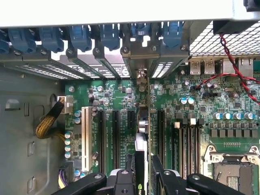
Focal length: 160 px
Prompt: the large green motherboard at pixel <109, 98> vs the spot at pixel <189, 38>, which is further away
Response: the large green motherboard at pixel <109, 98>

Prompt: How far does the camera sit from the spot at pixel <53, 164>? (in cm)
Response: 21.0 cm

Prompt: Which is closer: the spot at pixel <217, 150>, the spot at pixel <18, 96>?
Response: the spot at pixel <18, 96>

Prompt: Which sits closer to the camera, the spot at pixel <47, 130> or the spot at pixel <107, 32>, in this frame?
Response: the spot at pixel <107, 32>

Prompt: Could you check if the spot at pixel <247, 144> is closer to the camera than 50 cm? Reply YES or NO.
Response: YES

